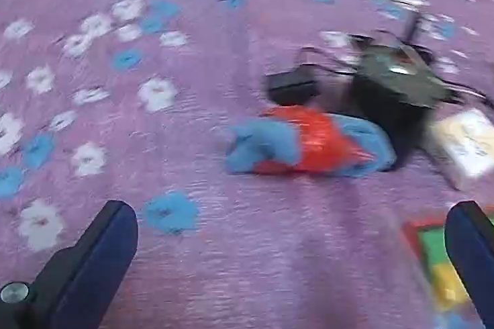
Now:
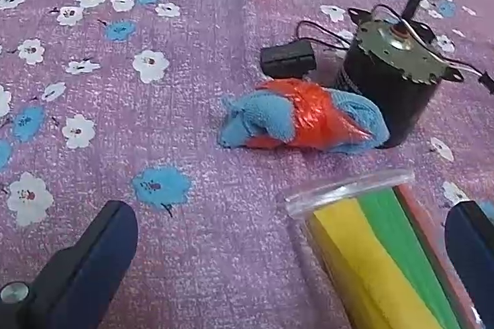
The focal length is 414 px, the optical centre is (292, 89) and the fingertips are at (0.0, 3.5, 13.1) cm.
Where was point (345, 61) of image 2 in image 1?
[348, 86]
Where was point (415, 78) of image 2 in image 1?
[417, 102]
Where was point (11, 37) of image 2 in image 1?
[20, 65]
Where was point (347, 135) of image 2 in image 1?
[352, 158]
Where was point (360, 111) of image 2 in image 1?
[364, 135]
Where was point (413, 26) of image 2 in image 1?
[414, 49]
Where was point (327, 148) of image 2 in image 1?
[333, 171]
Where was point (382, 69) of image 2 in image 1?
[385, 94]
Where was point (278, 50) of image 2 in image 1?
[281, 77]
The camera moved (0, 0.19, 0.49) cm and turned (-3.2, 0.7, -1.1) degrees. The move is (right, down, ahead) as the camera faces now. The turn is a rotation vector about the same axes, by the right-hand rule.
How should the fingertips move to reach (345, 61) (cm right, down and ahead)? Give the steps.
Same point in image 1: (348, 86)
Lens distortion: small
Corrected for the turn = (348, 86) rotated by (3.2, -0.7, 1.1) degrees = (343, 64)
Disparity in y = 64 - 61 = 3 px, too small to triangulate
Depth ≈ 23.5 cm
Right of the camera = (x - centre x) × depth / focal length = (345 - 292) × 23.5 / 414 = 3.0 cm
Down from the camera = (y - centre y) × depth / focal length = (61 - 89) × 23.5 / 414 = -1.6 cm
From the fingertips = (right, down, depth) - fingertips = (3.0, -1.6, 23.5) - (0.0, 3.5, 13.1) = (3.0, -5.1, 10.4) cm
Would the fingertips close on that exact spot? no
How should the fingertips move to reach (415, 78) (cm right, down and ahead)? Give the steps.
Same point in image 1: (417, 102)
Lens distortion: small
Corrected for the turn = (417, 102) rotated by (3.2, -0.7, 1.1) degrees = (411, 81)
Disparity in x = 411 - 415 = -4 px, too small to triangulate
Depth ≈ 20.9 cm
Right of the camera ≈ 6.4 cm
Down from the camera ≈ -0.6 cm
From the fingertips = (right, down, depth) - fingertips = (6.4, -0.6, 20.9) - (0.0, 3.5, 13.1) = (6.4, -4.1, 7.8) cm
Would the fingertips close on that exact spot? no
